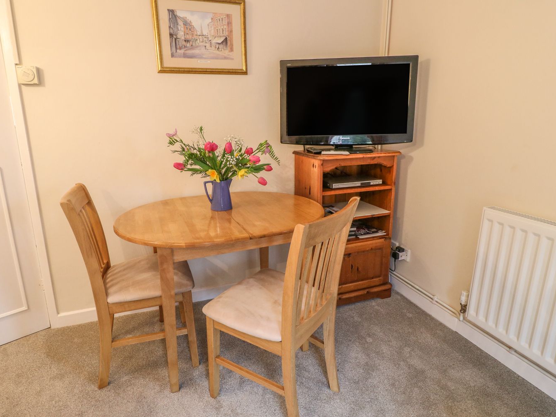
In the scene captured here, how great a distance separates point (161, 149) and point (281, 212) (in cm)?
88

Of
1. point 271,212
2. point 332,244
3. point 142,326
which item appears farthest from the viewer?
point 142,326

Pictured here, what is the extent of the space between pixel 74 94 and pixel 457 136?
2154mm

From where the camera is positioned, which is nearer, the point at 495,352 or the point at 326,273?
the point at 326,273

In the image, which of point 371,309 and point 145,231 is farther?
point 371,309

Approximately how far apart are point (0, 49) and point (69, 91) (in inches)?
13.6

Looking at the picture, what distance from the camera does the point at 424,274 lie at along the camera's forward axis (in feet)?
7.60

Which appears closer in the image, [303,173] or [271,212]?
[271,212]

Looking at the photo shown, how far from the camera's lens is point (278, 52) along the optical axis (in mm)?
2227

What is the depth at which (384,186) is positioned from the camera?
7.44 feet

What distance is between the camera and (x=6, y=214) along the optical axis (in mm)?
1841

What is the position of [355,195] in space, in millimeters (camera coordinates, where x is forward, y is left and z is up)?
(2619, -583, 101)

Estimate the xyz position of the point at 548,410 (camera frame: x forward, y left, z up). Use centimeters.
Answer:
(153, -116, -87)

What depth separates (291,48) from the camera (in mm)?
2249

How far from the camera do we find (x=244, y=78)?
2185 millimetres

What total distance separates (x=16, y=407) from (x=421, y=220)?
2.40m

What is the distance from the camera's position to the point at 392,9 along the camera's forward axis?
2.35 metres

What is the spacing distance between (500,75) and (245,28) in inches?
56.3

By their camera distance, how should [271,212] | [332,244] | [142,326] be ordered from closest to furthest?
1. [332,244]
2. [271,212]
3. [142,326]

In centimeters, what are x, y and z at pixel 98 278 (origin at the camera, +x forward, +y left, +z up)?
(147, 77, -30)

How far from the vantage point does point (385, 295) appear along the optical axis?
244 cm

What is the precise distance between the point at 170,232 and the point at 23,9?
4.55ft

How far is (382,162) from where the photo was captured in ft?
7.27
